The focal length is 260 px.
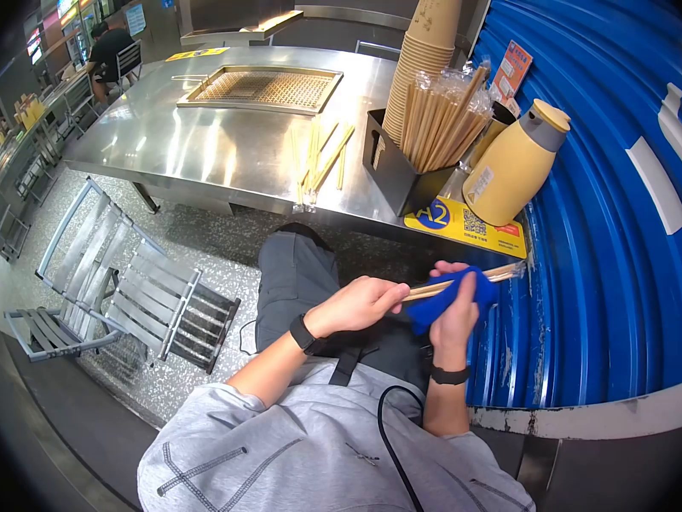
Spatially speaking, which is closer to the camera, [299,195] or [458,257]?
[299,195]

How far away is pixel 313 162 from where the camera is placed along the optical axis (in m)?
0.525

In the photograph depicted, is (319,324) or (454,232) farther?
(454,232)

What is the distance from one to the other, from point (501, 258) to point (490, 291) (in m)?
0.390

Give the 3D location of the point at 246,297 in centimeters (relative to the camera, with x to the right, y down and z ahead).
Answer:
(-41.5, 18.5, 109.0)

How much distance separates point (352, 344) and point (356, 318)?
0.208 metres

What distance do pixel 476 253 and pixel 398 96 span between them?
2.066 ft

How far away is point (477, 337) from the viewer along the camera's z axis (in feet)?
2.084

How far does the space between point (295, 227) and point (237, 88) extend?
552 millimetres

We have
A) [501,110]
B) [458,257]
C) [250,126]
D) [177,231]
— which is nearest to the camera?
[501,110]

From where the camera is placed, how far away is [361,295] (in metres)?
0.355

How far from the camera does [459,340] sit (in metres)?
0.340

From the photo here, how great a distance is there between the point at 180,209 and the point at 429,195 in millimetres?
1361

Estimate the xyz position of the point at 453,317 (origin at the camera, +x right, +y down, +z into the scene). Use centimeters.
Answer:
(15.7, 8.8, 33.7)

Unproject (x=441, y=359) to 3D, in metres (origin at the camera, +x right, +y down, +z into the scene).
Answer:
(0.152, 0.161, 0.359)

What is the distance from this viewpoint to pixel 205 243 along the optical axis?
47.31 inches

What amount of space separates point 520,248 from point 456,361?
0.332 m

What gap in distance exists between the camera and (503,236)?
503 mm

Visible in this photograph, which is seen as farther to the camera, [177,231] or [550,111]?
[177,231]

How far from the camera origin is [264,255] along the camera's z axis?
0.635 meters

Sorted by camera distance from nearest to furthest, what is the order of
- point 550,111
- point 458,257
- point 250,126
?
1. point 550,111
2. point 250,126
3. point 458,257

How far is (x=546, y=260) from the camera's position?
430 millimetres

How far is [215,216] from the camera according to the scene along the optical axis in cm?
127.7
